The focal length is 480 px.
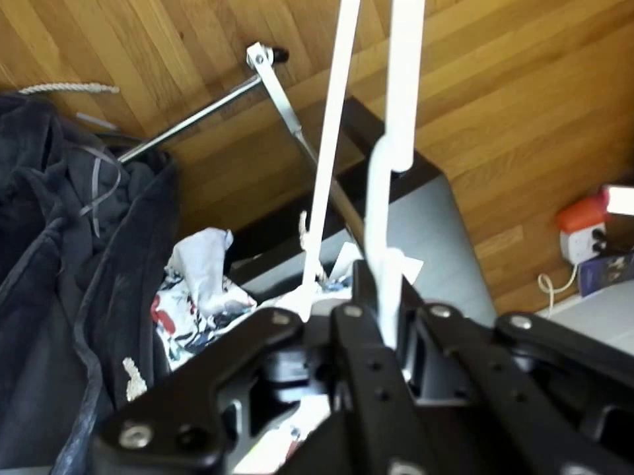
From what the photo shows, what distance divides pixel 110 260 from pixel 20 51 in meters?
0.475

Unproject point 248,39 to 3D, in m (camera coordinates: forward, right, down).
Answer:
(0.997, -0.143, -0.411)

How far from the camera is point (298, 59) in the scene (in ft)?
3.418

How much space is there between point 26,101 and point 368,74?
70.6 cm

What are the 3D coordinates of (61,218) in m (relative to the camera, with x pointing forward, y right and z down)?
(0.785, -0.430, -0.032)

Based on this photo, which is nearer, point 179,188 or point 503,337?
point 503,337

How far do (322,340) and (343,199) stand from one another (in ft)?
1.890

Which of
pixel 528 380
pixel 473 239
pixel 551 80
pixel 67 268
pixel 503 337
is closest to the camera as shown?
pixel 528 380

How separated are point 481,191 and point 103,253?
91.1 centimetres

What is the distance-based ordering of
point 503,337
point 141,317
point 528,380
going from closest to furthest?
point 528,380 → point 503,337 → point 141,317

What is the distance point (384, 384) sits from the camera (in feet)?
0.303

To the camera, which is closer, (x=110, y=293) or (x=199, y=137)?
(x=110, y=293)

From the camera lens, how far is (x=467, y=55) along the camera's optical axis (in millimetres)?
1096

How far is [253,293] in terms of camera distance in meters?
0.696

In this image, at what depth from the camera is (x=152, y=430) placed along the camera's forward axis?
0.083 meters

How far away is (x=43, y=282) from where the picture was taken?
27.98 inches

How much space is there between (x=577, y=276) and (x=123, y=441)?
149.7 centimetres

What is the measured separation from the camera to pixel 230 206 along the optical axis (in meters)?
1.161

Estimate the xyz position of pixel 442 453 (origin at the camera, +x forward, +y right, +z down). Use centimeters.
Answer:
(8.4, 2.1, 3.7)

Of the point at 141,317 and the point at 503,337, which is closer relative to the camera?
the point at 503,337

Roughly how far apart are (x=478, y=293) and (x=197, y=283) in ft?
1.417

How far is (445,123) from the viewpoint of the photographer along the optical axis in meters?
1.154

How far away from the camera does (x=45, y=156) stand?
879 mm
